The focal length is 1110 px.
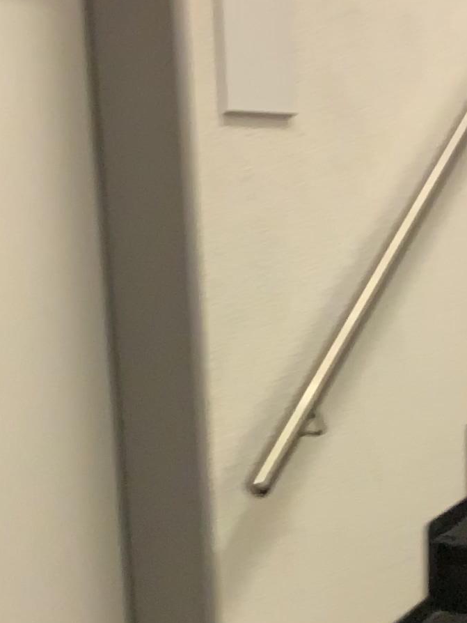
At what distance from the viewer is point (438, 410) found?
2525 mm

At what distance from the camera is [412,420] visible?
7.86 feet

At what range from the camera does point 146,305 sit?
161 cm

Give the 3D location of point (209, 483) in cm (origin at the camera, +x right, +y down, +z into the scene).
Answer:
(-4, 27, 171)

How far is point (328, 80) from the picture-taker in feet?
6.60

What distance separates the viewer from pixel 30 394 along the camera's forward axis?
1.57 m

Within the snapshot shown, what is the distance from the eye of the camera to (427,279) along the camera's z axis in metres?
2.42

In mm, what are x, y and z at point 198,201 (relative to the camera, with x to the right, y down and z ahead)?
(-51, -161, 1648)

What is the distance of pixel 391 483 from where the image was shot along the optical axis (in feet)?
7.56

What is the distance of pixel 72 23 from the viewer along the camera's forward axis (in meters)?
1.63

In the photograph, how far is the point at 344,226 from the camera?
6.82ft

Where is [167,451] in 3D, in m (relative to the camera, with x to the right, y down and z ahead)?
(-0.10, 0.21, 1.64)
